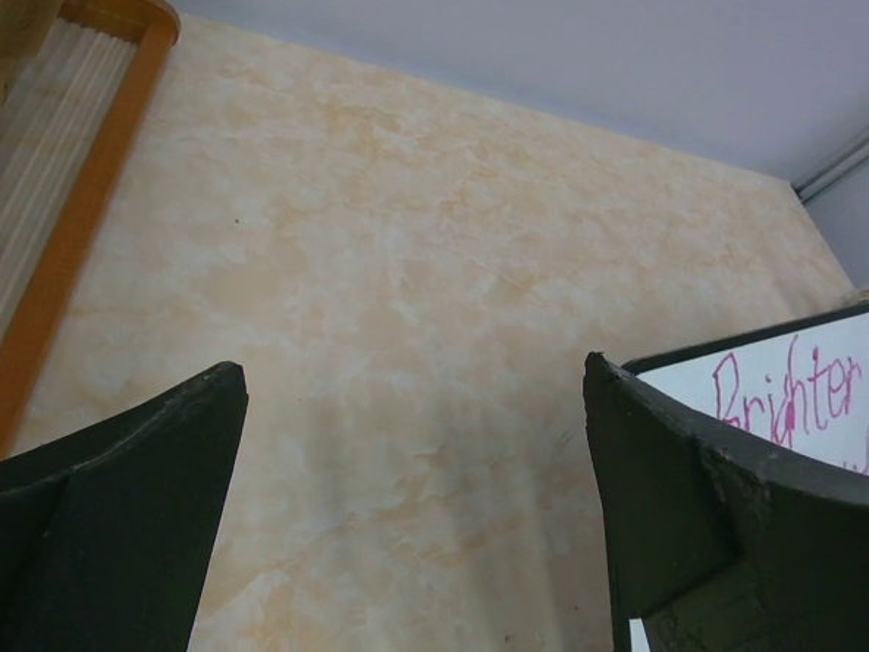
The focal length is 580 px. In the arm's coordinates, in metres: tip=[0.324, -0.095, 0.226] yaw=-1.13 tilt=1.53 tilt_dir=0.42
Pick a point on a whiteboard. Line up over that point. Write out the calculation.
Whiteboard: pixel (788, 384)
Going straight down, the gripper lands at: (258, 558)
Error right in the picture ≈ 0.218 m
Error up in the picture ≈ 0.063 m
Picture right, in the arm's axes = (cos(yaw), sin(yaw)) = (cos(-1.13), sin(-1.13)) = (0.427, -0.904)
Picture up, in the arm's axes = (-sin(yaw), cos(yaw)) = (0.904, 0.427)
Move = error right × picture right + error up × picture up = 0.218 × (0.427, -0.904) + 0.063 × (0.904, 0.427) = (0.150, -0.170) m
Target = tip + move = (0.324, -0.095) + (0.150, -0.170) = (0.474, -0.265) m
Length of the move = √(0.150² + (-0.170)²) = 0.227 m
Already lined up (within 0.02 m)? 0.227 ≥ 0.02, so no
